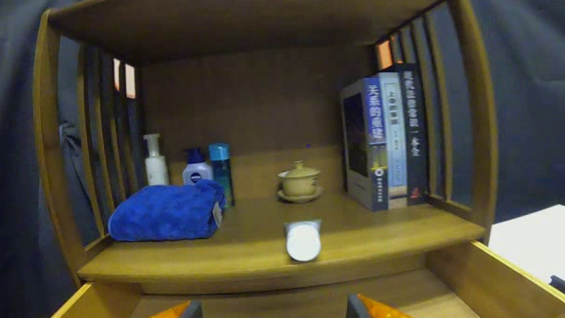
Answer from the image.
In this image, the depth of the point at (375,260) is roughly 332 mm.
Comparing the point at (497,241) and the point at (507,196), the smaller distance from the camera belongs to the point at (497,241).
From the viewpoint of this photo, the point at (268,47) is 671 mm away.
